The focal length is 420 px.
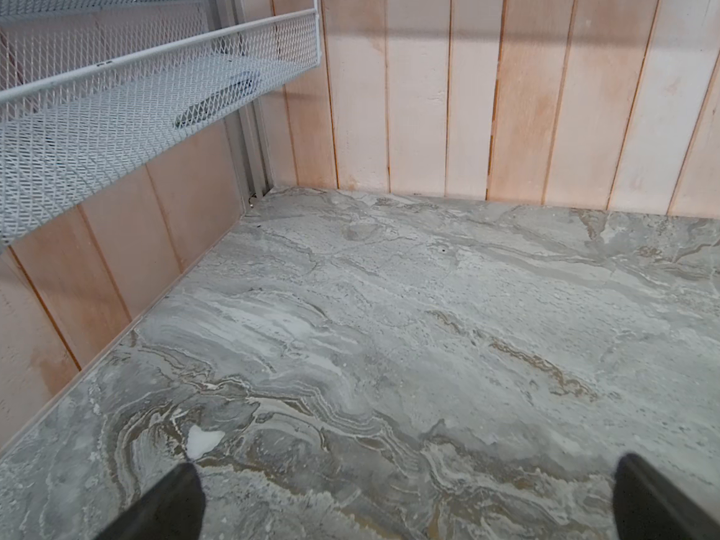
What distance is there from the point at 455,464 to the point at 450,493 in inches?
0.57

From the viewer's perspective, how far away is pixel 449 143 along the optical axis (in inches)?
17.63

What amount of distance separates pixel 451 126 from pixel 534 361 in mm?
266

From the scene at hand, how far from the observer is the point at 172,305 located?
0.347 meters

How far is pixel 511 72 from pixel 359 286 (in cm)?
25.3

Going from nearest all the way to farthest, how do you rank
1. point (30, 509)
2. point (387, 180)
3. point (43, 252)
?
1. point (30, 509)
2. point (43, 252)
3. point (387, 180)

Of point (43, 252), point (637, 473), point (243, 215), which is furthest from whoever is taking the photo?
point (243, 215)

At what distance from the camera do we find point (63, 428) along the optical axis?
26.5 cm

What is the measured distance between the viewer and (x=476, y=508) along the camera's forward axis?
0.666 ft

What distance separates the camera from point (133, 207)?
0.359m

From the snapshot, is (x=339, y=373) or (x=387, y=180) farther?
(x=387, y=180)

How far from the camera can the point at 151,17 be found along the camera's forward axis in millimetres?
358

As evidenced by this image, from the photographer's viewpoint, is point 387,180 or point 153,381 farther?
point 387,180

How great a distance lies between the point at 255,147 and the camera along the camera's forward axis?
487 millimetres

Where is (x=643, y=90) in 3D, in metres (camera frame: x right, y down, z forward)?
(0.276, -0.163, 0.365)

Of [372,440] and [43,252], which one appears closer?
[372,440]

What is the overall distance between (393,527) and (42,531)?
0.162 metres

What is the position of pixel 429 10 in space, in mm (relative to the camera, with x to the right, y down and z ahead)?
(69, -237, 384)

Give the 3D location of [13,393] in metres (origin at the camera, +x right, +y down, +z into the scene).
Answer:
(-0.222, 0.073, 0.307)

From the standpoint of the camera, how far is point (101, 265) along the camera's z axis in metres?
0.341

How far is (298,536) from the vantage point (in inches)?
8.03

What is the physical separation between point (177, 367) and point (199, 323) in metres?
0.040

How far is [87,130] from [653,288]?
379 millimetres
